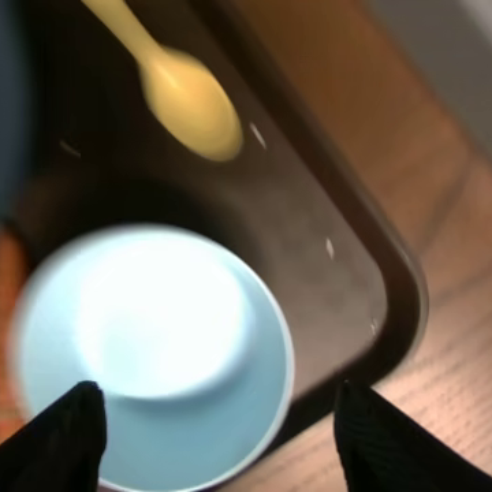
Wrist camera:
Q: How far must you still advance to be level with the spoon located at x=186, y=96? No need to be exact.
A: 0.15 meters
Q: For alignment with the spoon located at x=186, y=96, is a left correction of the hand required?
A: yes
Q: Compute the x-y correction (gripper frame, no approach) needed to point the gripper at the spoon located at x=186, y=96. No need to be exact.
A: left 0.01 meters and up 0.04 meters
